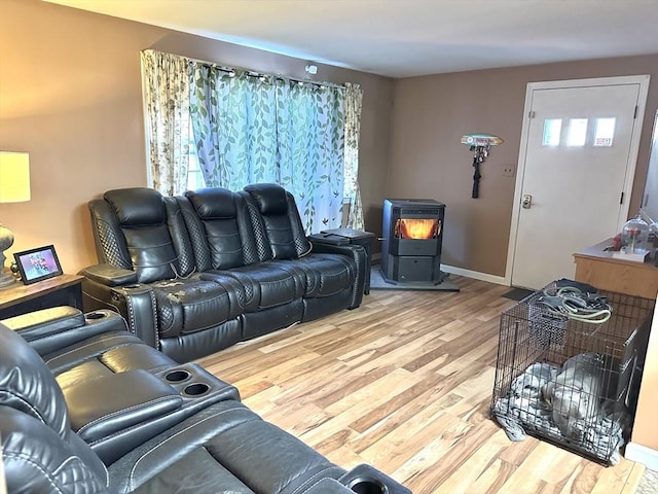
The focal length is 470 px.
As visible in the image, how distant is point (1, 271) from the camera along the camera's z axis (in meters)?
2.84

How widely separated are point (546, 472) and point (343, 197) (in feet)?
12.0

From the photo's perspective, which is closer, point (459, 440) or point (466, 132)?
point (459, 440)

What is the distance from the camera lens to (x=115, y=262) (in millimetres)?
3279

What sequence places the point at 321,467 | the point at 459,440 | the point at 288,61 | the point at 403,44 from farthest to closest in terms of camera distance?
the point at 288,61, the point at 403,44, the point at 459,440, the point at 321,467

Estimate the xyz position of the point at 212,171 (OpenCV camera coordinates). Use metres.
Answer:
(-1.01, -0.65, 4.09)

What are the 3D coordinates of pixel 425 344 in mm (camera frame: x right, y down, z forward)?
(731, 739, 3602)

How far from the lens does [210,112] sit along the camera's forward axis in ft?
13.1

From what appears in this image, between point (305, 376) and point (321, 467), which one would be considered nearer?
point (321, 467)

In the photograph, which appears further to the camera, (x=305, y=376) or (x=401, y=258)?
(x=401, y=258)

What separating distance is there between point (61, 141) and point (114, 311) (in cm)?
131

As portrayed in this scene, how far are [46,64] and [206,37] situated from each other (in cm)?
129

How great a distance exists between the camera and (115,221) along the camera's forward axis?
335 cm

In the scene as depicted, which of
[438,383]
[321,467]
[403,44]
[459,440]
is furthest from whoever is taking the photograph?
[403,44]

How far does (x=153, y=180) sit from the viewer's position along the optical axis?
12.5ft

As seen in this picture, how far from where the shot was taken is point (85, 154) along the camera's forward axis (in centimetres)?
342

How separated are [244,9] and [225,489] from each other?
9.15 ft

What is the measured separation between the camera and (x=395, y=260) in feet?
16.4

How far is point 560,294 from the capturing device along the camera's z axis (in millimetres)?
2592

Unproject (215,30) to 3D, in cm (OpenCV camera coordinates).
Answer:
(-88, -168, 367)

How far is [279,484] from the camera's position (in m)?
1.39

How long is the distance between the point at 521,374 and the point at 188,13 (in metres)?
3.16

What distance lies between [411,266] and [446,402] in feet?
7.60
